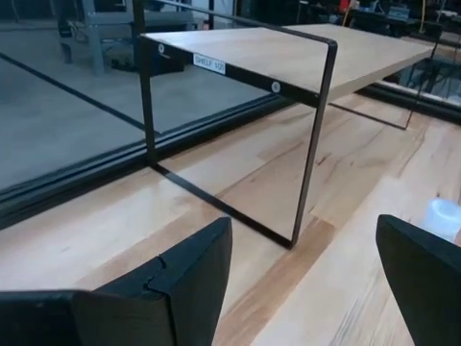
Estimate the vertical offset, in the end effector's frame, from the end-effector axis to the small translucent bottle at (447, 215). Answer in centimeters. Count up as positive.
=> -6.6
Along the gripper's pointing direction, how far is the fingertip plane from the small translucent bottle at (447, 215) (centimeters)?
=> 14.1
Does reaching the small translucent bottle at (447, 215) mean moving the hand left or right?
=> right
